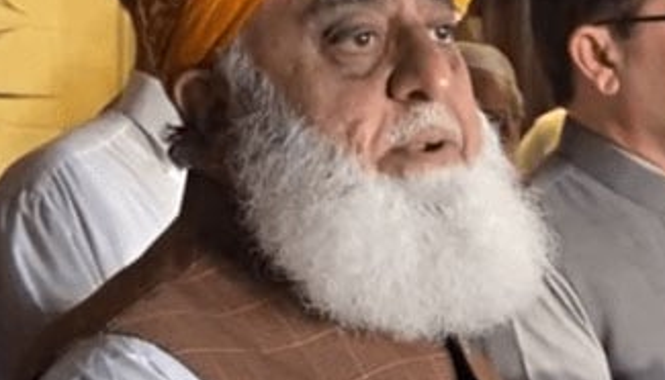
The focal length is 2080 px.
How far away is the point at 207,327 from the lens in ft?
6.03

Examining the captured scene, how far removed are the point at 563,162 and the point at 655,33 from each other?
0.20 meters

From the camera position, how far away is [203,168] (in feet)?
6.75

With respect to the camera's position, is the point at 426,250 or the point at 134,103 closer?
the point at 426,250

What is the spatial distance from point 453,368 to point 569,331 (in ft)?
0.92

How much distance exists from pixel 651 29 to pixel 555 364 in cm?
56

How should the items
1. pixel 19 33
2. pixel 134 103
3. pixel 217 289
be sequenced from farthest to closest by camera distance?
pixel 19 33
pixel 134 103
pixel 217 289

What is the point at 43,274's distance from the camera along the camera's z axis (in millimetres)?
2483

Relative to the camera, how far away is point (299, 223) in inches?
77.3

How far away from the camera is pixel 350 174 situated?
2.01 meters

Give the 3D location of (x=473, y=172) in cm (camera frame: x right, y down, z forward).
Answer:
(14, -2, 208)

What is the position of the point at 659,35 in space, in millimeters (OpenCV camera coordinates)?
(413, -195, 2643)

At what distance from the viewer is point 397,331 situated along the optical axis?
6.62 feet

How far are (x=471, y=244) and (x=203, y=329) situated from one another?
35 centimetres

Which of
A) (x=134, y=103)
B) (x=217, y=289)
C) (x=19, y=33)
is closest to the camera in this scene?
(x=217, y=289)

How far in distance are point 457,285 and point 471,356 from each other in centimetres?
8

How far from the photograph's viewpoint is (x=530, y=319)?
230 cm

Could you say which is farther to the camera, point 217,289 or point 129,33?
point 129,33

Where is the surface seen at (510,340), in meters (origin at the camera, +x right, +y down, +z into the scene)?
(0.19, 0.16, 2.29)

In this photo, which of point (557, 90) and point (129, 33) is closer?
point (557, 90)

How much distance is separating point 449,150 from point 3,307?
67 cm

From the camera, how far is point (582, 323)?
2.34m

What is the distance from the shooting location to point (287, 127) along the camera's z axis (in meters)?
2.01
